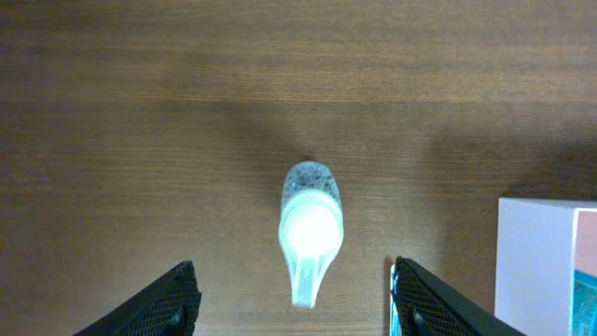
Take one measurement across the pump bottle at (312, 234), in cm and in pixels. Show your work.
Physical size ≈ 3.7 cm
Edges: (278, 234), (343, 234)
Apparent size = 343 - 278 = 65 px
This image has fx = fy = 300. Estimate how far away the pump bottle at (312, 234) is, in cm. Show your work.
Distance from the camera = focal length · physical size / apparent size = 300 · 3.7 / 65 = 17.1 cm
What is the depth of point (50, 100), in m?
0.347
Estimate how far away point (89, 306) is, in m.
0.341
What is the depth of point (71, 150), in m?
0.345
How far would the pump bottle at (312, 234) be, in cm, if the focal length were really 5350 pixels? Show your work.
Distance from the camera = focal length · physical size / apparent size = 5350 · 3.7 / 65 = 304.5 cm
